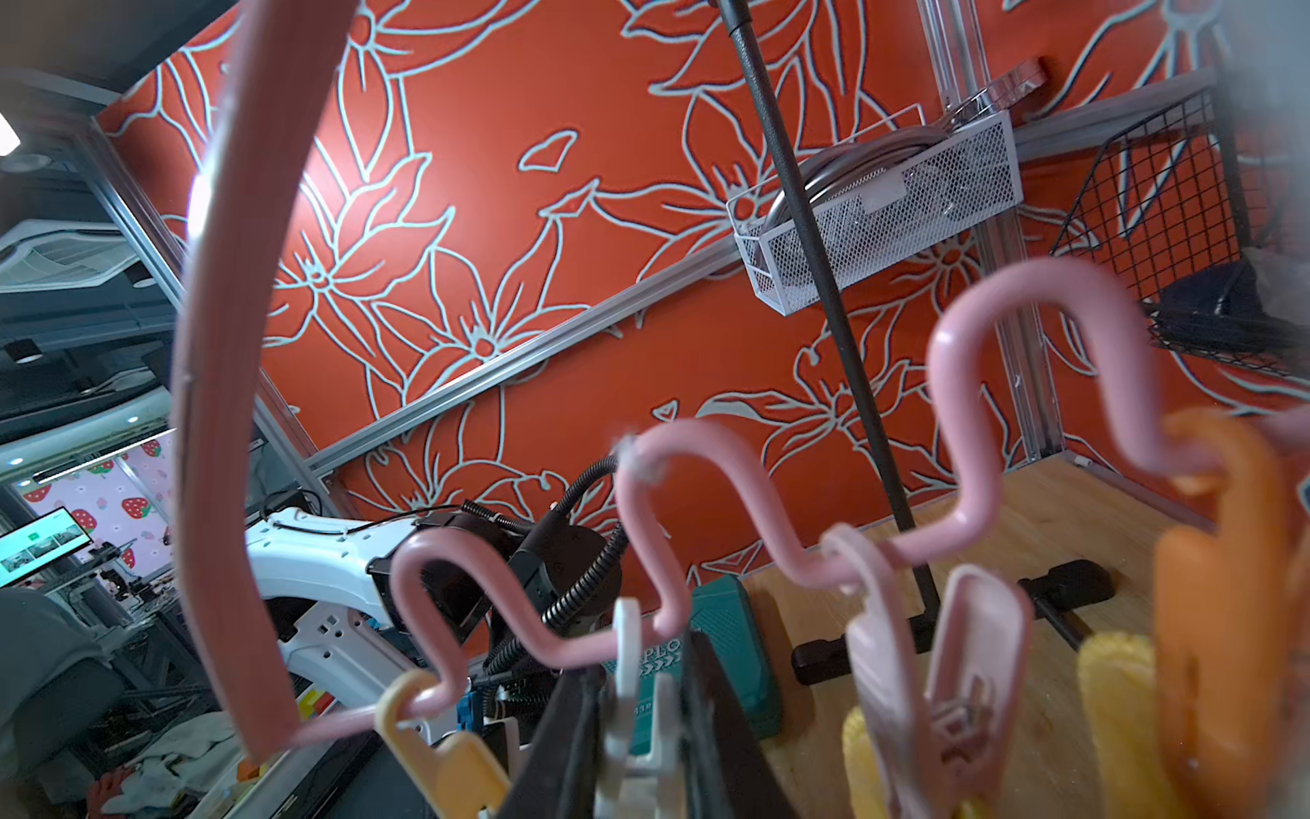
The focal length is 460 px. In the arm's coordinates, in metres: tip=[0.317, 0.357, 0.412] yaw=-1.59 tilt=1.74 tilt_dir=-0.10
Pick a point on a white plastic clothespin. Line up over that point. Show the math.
White plastic clothespin: at (629, 680)
Spot straight below the gripper: (644, 660)
Gap right in the picture ≈ -0.002 m
Gap up in the picture ≈ -0.007 m
Picture right, in the arm's axes = (cos(yaw), sin(yaw)) = (cos(-1.59), sin(-1.59)) = (-0.019, -1.000)
Picture up, in the arm's axes = (-sin(yaw), cos(yaw)) = (1.000, -0.019)
Move = gap right × picture right + gap up × picture up = -0.002 × (-0.019, -1.000) + (-0.007) × (1.000, -0.019) = (-0.007, 0.002) m
Goal = tip + move = (0.317, 0.357) + (-0.007, 0.002) = (0.310, 0.359) m
Length of the move = √((-0.007)² + 0.002²) = 0.007 m
Lined up already (within 0.02 m)? 0.007 < 0.02, so yes
